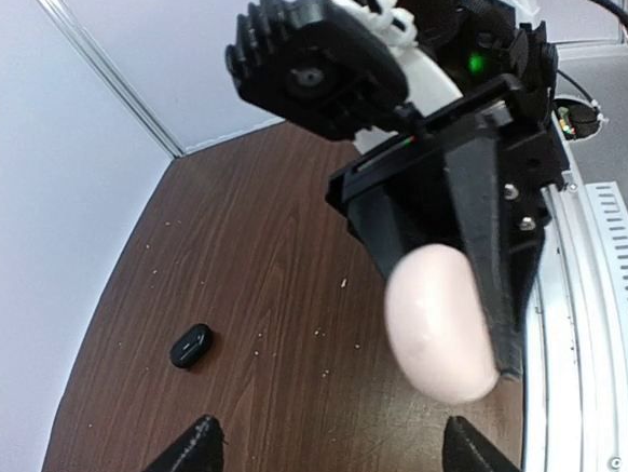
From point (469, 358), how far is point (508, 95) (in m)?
0.097

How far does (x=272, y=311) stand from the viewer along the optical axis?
1.357 feet

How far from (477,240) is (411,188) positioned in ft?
0.138

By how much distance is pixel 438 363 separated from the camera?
0.087 m

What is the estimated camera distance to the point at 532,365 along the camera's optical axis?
0.819ft

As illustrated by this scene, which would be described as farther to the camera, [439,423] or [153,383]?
[153,383]

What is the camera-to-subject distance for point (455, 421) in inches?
3.26

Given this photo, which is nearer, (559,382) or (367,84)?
(367,84)

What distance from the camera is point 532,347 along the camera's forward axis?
0.849 feet

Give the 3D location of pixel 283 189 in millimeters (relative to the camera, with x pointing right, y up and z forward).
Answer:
(-46, 70, 544)

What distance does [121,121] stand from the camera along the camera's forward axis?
0.749m

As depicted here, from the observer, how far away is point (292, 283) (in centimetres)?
42.5

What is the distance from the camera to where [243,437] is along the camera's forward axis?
329 millimetres

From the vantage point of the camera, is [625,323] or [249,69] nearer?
[249,69]

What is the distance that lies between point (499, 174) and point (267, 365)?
1.079 ft

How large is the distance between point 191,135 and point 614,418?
3.052 ft

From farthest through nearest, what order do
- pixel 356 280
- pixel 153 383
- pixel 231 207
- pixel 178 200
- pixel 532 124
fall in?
pixel 178 200 > pixel 231 207 > pixel 153 383 > pixel 356 280 > pixel 532 124

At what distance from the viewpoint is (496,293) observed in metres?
0.096

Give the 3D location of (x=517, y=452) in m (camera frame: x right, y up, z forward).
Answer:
(0.155, -0.164, 0.213)

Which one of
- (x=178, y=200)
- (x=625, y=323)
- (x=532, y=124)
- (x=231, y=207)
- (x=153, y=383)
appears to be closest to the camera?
(x=532, y=124)

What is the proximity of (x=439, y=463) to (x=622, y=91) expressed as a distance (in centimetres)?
52.1

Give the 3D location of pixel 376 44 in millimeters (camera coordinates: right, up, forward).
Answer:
(17, 56, 95)

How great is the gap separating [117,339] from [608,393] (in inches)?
25.55
